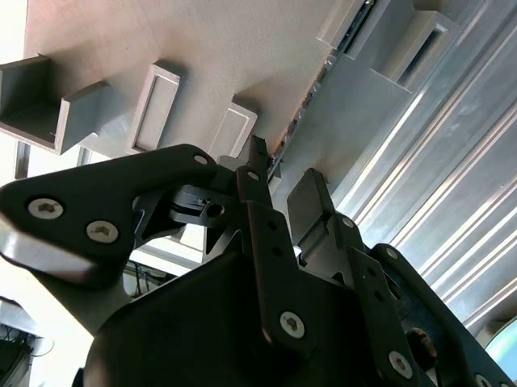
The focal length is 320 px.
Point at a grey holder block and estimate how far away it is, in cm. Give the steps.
Position in the image: (162, 84)
Opposite edges: (137, 106), (167, 116)
Apparent span = √((167 - 137)² + (116 - 106)²) = 32 px
Real span ≈ 1.7 cm
Depth = focal length × real span / apparent span = 320 × 1.7 / 32 = 17.0 cm
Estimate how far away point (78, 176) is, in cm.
8.1
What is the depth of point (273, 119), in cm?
19.6
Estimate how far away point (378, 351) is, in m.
0.07
